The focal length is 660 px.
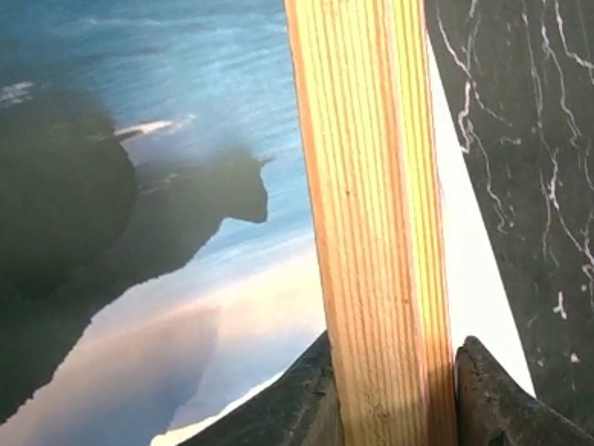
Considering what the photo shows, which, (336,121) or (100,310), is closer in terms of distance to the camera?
(336,121)

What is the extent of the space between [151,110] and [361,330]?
0.693 ft

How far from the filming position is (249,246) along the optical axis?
313 mm

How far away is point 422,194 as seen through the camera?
0.360 ft

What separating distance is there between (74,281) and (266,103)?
114 mm

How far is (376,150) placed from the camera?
0.348ft

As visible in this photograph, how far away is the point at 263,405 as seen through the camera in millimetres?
100

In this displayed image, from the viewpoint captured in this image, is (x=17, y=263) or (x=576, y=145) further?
(x=576, y=145)

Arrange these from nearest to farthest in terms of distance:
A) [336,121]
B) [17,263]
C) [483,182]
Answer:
1. [336,121]
2. [17,263]
3. [483,182]

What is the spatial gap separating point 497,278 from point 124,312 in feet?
0.63

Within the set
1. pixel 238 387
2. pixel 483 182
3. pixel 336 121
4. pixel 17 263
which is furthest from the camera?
pixel 483 182

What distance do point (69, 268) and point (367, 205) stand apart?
8.39 inches

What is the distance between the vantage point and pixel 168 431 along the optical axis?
0.30m

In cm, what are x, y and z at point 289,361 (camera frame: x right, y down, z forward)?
(-0.3, 6.7, 32.0)

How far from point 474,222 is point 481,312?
50mm

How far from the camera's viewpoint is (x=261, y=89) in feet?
1.03

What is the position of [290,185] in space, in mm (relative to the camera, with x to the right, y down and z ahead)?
(-1, -17, 318)

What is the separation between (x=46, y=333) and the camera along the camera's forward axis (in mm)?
291

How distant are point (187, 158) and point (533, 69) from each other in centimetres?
19.7

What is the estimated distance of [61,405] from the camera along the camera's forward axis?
0.961 ft

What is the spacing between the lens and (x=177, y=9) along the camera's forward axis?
0.996 feet

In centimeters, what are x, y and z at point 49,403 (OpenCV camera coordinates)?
(-10.1, 7.6, 29.2)

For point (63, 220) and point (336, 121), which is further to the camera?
point (63, 220)
